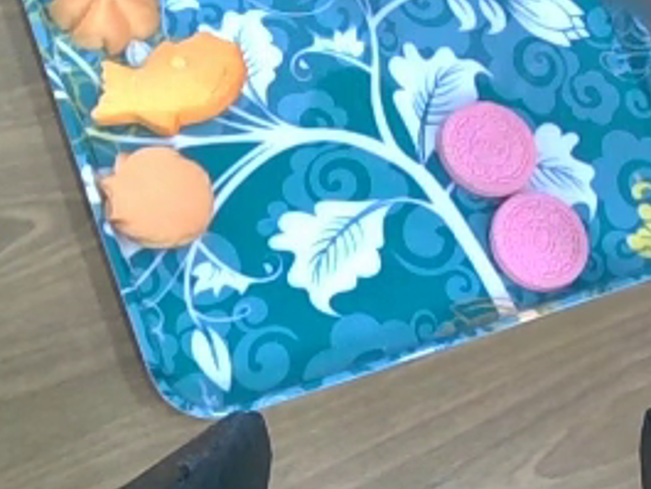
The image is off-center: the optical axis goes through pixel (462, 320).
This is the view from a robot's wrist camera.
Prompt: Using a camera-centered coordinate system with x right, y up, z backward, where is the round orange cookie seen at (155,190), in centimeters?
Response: (-11.2, 4.7, -35.1)

